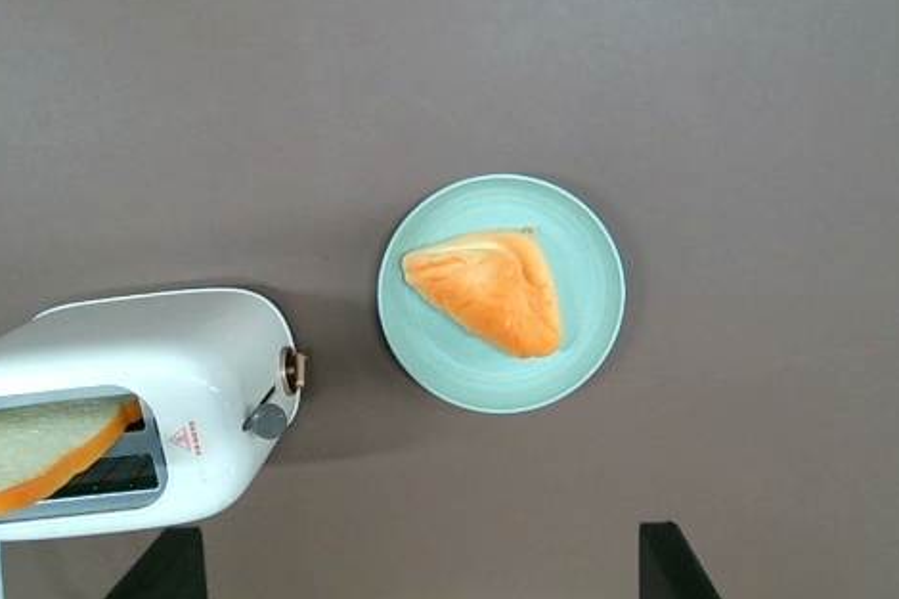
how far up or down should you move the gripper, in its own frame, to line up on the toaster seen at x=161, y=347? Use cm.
The gripper should go 4.0 centimeters down.
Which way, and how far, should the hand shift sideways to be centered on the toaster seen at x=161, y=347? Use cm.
Approximately 19.4 centimeters to the left.
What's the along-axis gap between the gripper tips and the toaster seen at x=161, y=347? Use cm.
I'd say 31.5 centimeters.
